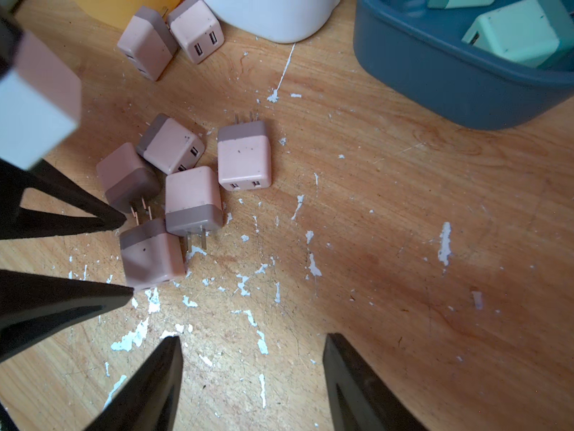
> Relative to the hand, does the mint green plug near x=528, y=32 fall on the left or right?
right
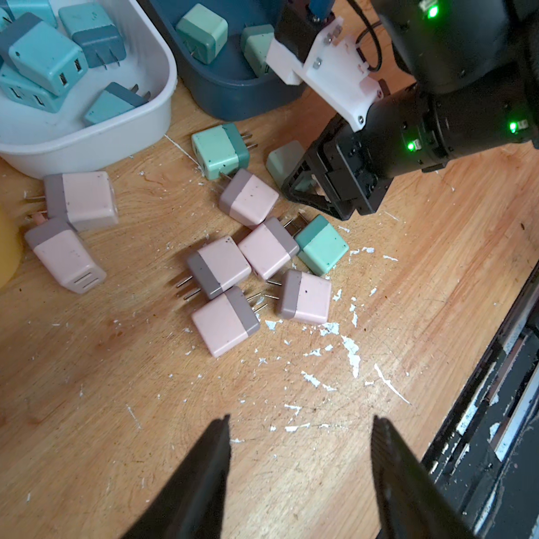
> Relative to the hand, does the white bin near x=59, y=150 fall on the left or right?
left
